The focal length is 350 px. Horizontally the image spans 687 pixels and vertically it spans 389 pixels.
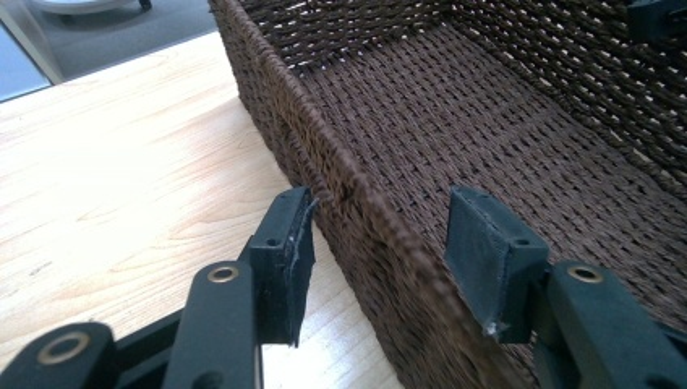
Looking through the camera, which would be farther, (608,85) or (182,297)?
(608,85)

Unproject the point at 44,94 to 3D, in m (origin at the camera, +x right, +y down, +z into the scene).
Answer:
(-0.287, -0.096, 0.335)

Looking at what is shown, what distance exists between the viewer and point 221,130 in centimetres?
30.6

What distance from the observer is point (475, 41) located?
0.359 meters

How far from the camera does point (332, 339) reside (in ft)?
0.666

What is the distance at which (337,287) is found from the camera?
221mm

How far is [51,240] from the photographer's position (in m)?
0.240

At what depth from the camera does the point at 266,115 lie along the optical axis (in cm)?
23.6

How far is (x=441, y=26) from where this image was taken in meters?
0.377

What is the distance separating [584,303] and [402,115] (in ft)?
0.841

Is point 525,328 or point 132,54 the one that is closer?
point 525,328

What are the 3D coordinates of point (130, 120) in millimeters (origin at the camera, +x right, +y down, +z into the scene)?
(-191, -66, 313)

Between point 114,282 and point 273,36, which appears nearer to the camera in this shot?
point 114,282

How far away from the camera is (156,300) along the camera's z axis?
215 millimetres

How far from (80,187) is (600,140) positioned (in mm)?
408

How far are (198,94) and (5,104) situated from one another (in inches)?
6.98
